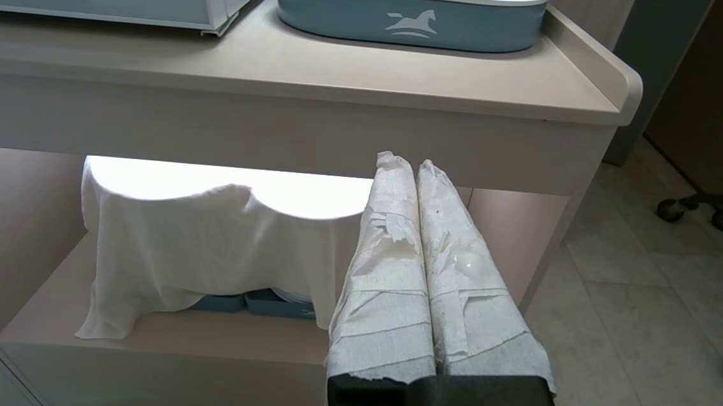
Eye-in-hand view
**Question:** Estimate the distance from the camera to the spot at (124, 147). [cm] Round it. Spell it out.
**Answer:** forty-four centimetres

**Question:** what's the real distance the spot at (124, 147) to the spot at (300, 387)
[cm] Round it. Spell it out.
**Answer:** fifty-two centimetres

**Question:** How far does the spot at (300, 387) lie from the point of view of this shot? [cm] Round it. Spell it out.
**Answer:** seventy-four centimetres

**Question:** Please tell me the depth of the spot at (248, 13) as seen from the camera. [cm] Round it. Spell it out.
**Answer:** fifty-one centimetres

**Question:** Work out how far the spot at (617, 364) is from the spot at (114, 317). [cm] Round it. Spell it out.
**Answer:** one hundred twenty-eight centimetres

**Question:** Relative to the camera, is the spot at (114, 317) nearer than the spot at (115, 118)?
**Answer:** no

